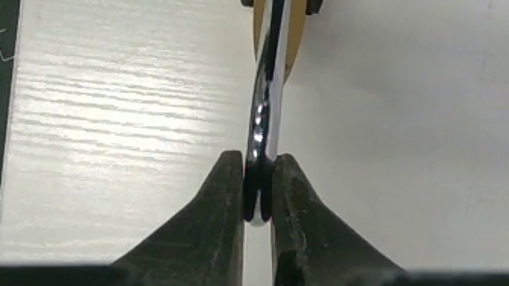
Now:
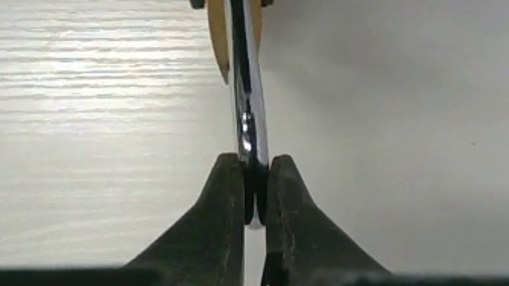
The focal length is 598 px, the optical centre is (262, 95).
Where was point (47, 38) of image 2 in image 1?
[126, 52]
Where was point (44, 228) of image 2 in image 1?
[91, 240]
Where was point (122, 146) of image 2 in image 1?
[182, 167]
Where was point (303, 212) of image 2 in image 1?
on the gripper
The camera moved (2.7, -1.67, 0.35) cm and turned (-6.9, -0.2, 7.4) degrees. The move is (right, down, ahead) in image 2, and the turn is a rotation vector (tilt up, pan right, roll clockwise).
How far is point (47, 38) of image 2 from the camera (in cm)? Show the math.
In image 1: (126, 52)
Lens distortion: small
Without the rotation = (126, 52) rotated by (6.9, 0.2, -7.4) degrees = (117, -3)
Shift in x = 117 - 47 = 70 px
Pixels from centre = 117 - 262 = -145 px
Depth = (focal length * move right - pixels from centre * move ahead) / shift = (598 * 2.7 - (-145) * 0.35) / 70 = (1614.6 - (-50.75)) / 70 = 1665.35 / 70 = 23.8 cm
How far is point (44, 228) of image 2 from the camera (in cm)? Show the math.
In image 1: (91, 240)
Lens distortion: small
Without the rotation = (91, 240) rotated by (6.9, 0.2, -7.4) degrees = (112, 186)
Shift in x = 112 - 44 = 68 px
Pixels from centre = 112 - 262 = -150 px
Depth = (focal length * move right - pixels from centre * move ahead) / shift = (598 * 2.7 - (-150) * 0.35) / 68 = (1614.6 - (-52.5)) / 68 = 1667.1 / 68 = 24.5 cm
